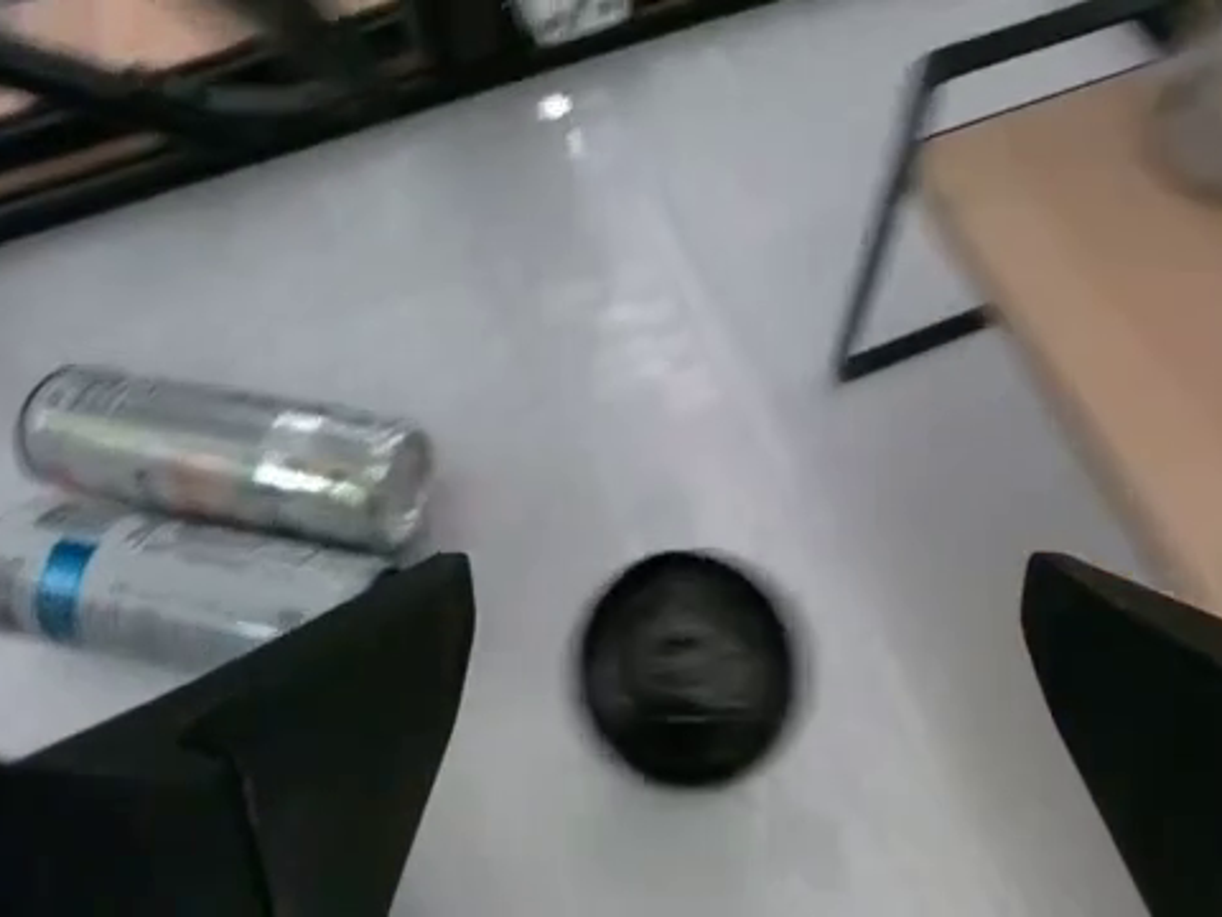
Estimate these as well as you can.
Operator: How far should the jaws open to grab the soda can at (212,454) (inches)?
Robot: 2.1
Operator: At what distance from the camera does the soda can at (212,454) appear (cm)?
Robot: 32.7
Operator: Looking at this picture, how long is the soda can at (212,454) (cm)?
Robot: 17.1
